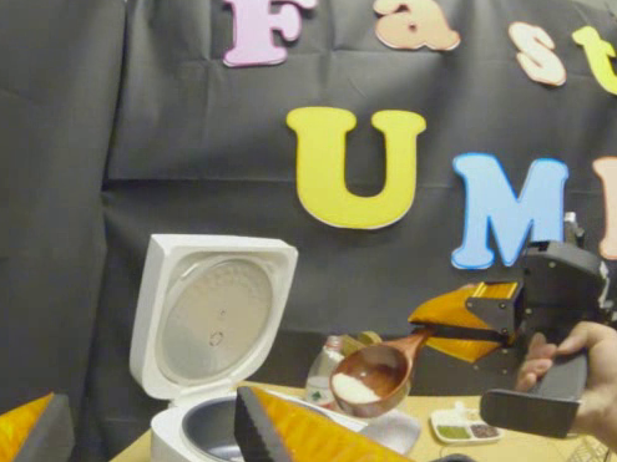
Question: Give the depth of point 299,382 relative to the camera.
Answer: 38.5 in

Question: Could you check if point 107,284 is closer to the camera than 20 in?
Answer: no

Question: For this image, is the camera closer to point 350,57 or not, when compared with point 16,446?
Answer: no

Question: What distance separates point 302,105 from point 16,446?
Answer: 41.8 in

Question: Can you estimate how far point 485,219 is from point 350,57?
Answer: 24.0 in

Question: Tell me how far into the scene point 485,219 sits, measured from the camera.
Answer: 39.1 in

